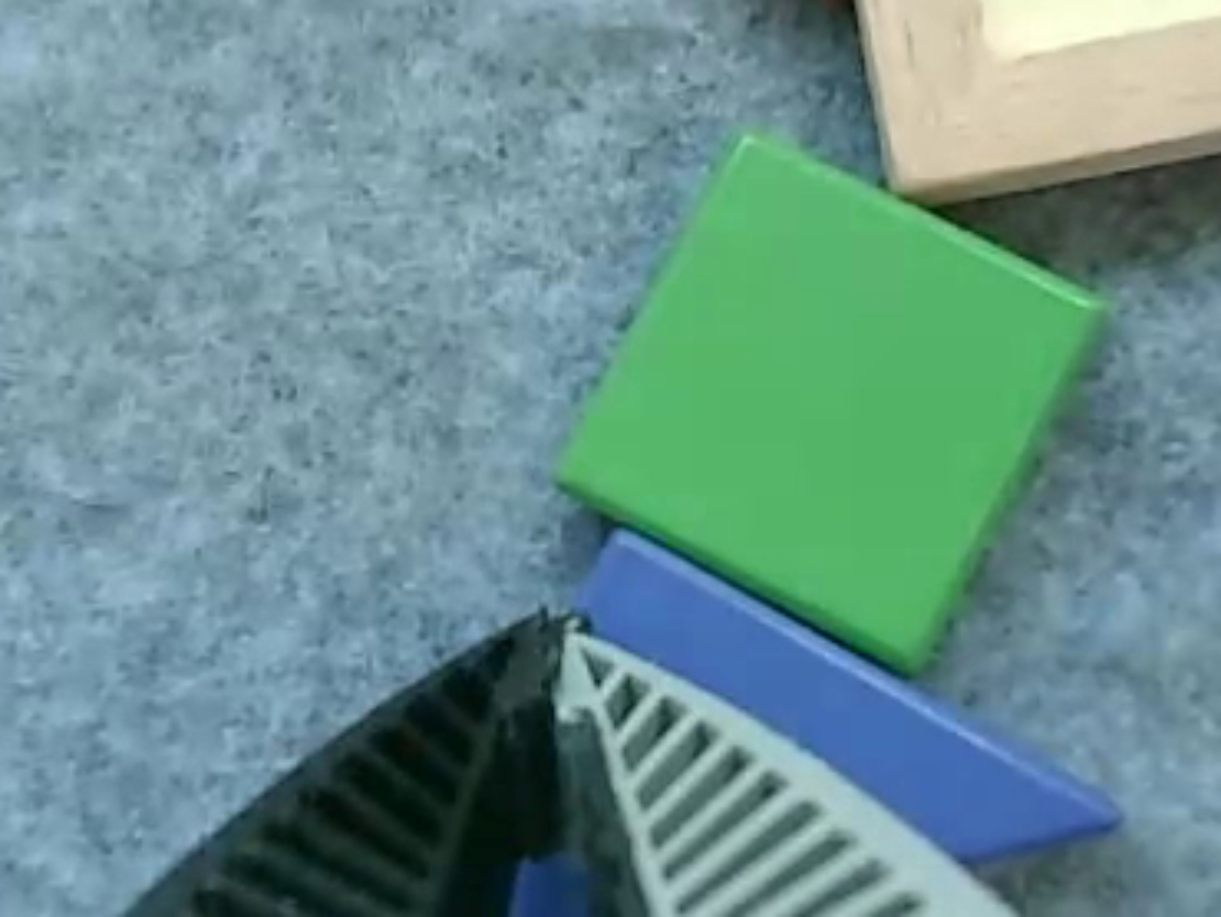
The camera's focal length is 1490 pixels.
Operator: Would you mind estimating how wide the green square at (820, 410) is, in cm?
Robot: 3.4 cm
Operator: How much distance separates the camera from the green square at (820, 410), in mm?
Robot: 125 mm
